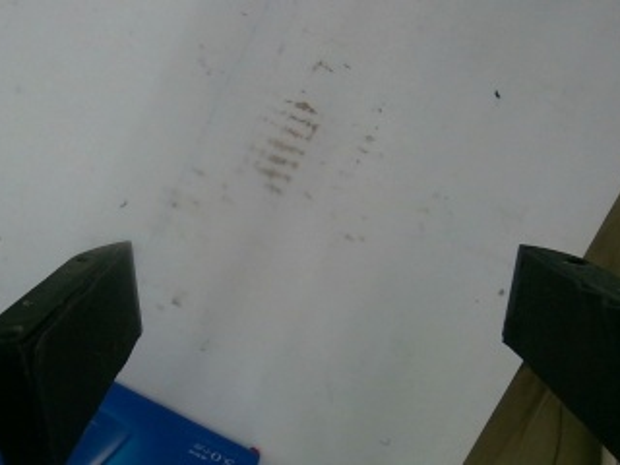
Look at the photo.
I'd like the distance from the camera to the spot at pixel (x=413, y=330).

approximately 13.0 inches

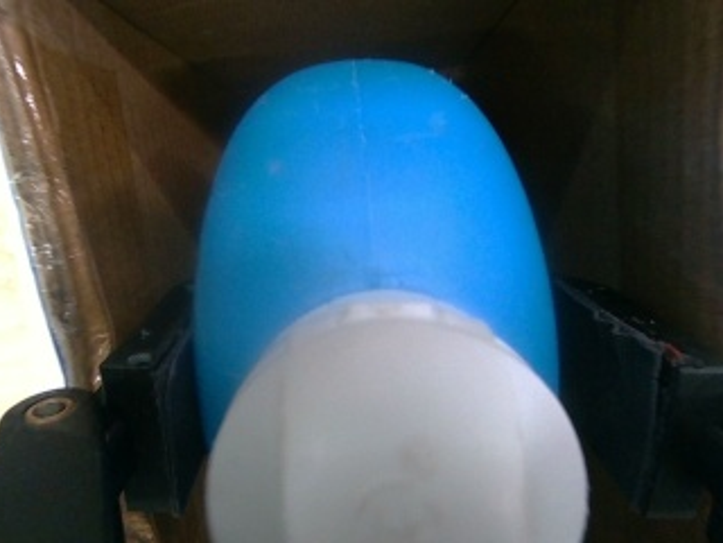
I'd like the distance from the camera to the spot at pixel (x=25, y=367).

approximately 10.4 inches

